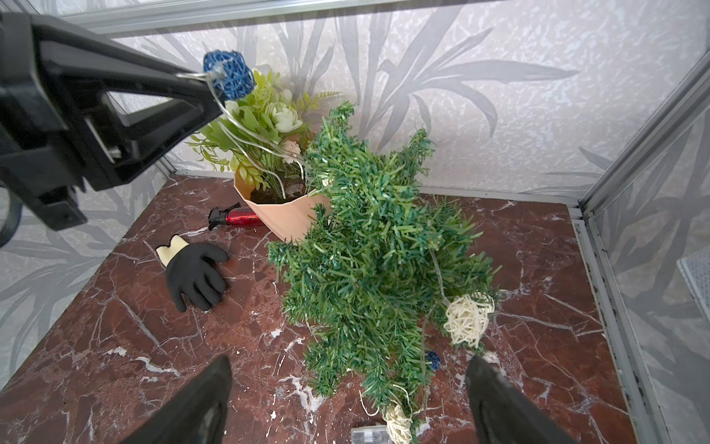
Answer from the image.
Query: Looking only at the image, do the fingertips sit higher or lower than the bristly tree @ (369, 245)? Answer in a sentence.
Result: In the image, the fingertips appear lower than the bristly tree @ (369, 245).
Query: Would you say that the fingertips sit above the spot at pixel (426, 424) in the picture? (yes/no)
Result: Yes.
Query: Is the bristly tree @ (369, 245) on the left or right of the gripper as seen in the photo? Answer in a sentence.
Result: The side of the gripper that the bristly tree @ (369, 245) is on is the right.
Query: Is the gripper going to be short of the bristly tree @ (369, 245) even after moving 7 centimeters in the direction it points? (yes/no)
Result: Yes.
